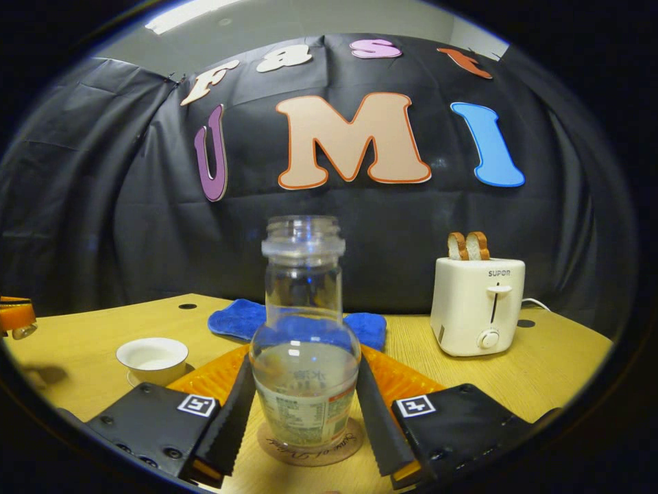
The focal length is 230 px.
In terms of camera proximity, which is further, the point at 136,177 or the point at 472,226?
the point at 136,177

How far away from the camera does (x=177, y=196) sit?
26.02 inches

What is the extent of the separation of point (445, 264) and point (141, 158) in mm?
1301

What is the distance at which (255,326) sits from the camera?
0.373 metres

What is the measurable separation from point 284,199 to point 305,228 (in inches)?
21.04

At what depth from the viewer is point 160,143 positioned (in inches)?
27.10

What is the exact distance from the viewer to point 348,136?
0.534 m

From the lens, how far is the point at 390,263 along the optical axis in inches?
21.47

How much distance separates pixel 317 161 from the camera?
0.565 meters

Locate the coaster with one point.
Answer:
(310,449)

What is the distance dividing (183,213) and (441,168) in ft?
2.707

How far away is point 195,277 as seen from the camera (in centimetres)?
63.2

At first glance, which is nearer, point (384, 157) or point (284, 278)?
point (284, 278)

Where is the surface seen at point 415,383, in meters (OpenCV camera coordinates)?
(0.046, 0.078, 0.084)

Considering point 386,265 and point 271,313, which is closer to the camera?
point 271,313

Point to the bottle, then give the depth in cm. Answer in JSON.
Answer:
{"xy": [303, 357], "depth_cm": 9.4}

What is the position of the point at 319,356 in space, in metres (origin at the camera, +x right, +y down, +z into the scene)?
(-0.004, 0.061, 0.095)

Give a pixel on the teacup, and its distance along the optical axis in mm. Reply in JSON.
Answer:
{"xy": [151, 358], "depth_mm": 182}

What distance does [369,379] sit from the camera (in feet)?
0.312

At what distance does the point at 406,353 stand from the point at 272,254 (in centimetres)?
37.0
